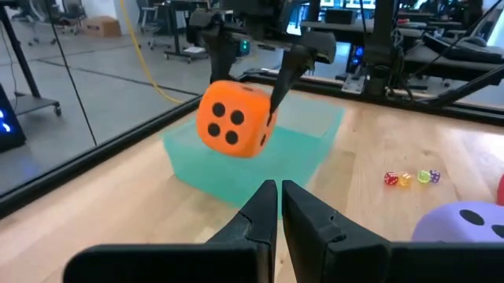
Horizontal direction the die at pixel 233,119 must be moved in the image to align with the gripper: right.
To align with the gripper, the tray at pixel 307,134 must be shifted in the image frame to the left.
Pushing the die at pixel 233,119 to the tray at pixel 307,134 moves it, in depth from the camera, farther
